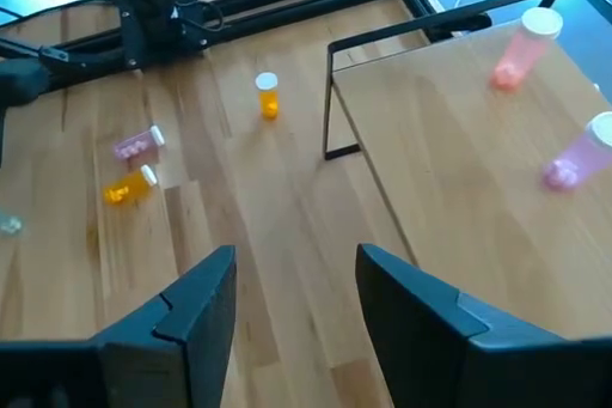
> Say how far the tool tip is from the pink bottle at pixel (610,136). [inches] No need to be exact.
9 inches
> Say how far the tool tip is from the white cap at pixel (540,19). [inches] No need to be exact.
11 inches
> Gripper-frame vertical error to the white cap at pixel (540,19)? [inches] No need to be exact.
up by 3 inches
